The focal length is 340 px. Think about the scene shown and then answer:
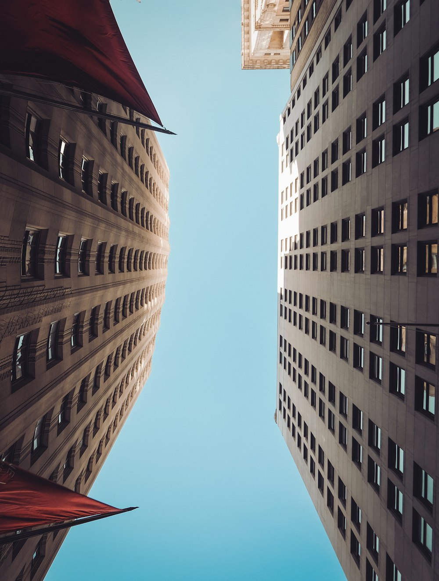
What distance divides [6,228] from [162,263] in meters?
51.0

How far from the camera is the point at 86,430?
30391 millimetres

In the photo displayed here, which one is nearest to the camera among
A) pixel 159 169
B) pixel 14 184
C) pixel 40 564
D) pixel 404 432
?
pixel 14 184

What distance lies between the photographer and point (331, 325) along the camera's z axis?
3173 cm

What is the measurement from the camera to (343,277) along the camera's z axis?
1125 inches

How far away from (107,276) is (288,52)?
62996mm

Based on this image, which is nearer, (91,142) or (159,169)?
(91,142)

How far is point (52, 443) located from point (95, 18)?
23040mm

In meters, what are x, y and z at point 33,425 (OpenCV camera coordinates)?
(-10.72, 7.81, 19.88)

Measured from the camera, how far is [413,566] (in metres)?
18.2

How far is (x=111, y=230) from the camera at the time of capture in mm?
29828

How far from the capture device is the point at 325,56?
3300cm

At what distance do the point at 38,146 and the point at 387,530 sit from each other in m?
30.6

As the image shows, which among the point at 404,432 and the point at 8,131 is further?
the point at 404,432

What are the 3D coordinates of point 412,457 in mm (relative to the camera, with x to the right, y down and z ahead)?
(10332, 8945, 18453)

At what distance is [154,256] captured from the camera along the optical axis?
2196 inches

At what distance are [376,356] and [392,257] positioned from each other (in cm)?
701

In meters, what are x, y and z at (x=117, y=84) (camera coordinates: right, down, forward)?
(-3.39, -6.84, 11.44)

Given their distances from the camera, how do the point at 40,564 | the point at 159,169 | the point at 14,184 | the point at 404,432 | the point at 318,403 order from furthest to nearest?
the point at 159,169 > the point at 318,403 > the point at 40,564 > the point at 404,432 > the point at 14,184

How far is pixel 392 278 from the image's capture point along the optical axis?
808 inches

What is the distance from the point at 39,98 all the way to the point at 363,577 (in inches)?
1347

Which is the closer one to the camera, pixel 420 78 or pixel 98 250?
pixel 420 78

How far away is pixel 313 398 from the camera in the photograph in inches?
1501
